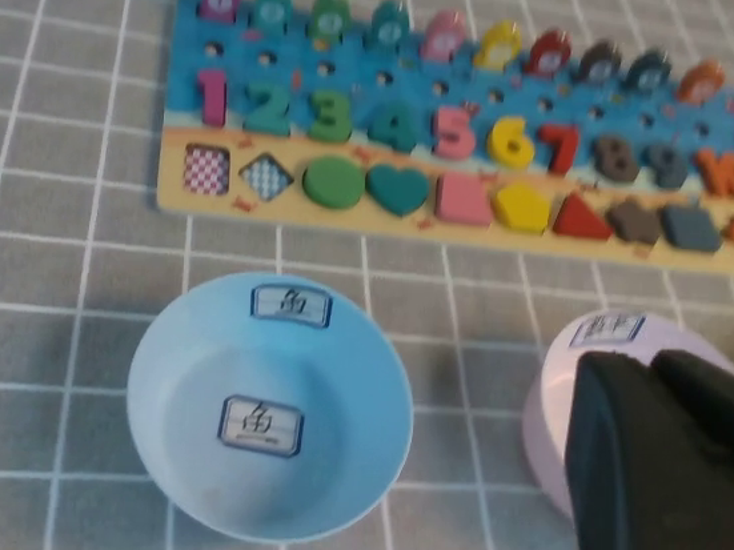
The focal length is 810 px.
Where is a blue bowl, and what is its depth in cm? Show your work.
Position in the image: (272, 397)
Edges: (128, 408), (410, 408)
Span in pixels = 410 - 128 = 282 px
Actual span: about 12.4 cm
Depth = focal length * actual span / span in pixels = 810 * 12.4 / 282 = 35.6 cm
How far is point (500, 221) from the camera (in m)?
0.51
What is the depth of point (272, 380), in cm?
39.9
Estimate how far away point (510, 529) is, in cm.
38.7
